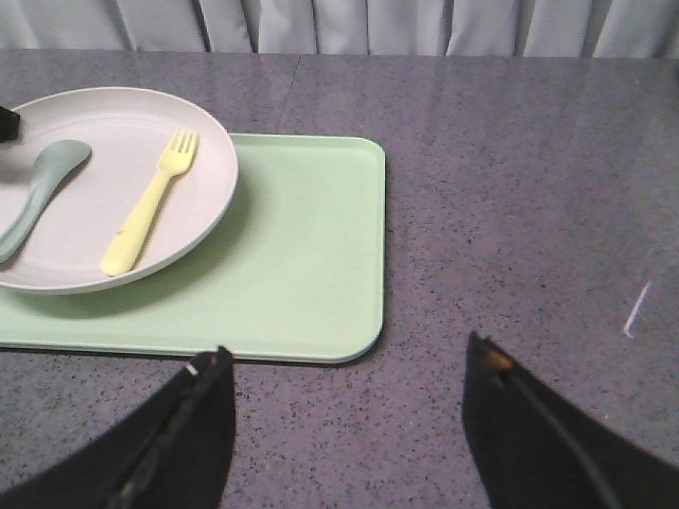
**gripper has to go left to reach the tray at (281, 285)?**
Yes

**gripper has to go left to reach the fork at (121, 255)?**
Yes

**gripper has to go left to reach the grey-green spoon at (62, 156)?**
Yes

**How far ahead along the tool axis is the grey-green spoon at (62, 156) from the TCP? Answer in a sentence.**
Along where the gripper points, the separation between its tips and the grey-green spoon at (62, 156) is 36 cm.

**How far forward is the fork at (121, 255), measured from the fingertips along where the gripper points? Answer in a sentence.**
The approach-axis offset between the TCP and the fork at (121, 255) is 28 cm.

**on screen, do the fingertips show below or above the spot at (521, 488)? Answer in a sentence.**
In the photo, the fingertips are above the spot at (521, 488).

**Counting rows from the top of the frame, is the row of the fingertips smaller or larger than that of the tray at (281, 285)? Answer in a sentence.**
The row number is larger for the fingertips.

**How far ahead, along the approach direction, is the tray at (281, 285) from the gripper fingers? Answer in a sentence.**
To be level with the tray at (281, 285), the gripper must still advance 26 cm.

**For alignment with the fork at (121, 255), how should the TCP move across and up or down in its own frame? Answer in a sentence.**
It's 17 cm left and 8 cm down in the gripper's frame.

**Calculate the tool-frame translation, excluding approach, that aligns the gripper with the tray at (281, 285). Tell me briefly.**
Move the gripper 5 cm left and 10 cm down.

